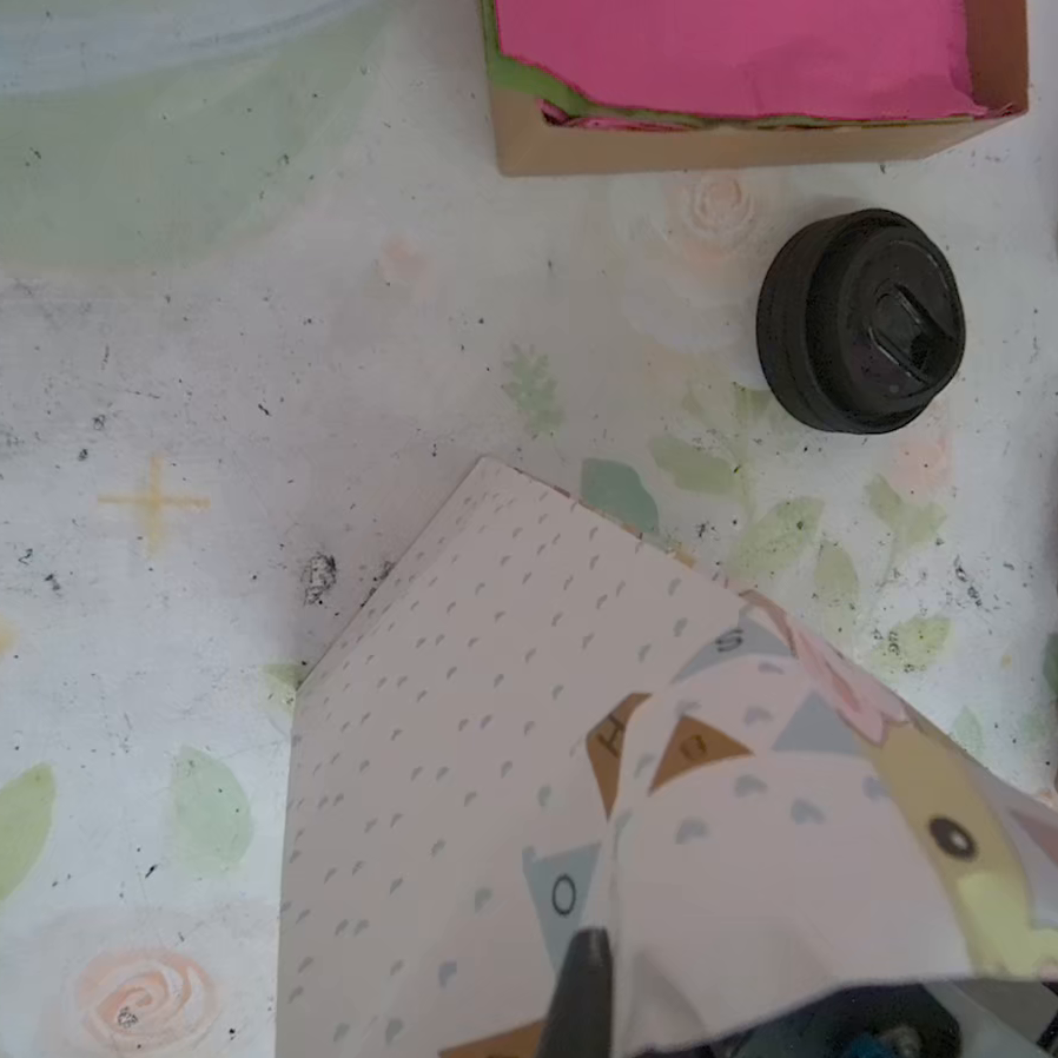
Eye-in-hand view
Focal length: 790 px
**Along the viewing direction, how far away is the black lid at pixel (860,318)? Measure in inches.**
12.9in.

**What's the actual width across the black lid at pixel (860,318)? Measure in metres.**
0.090m.

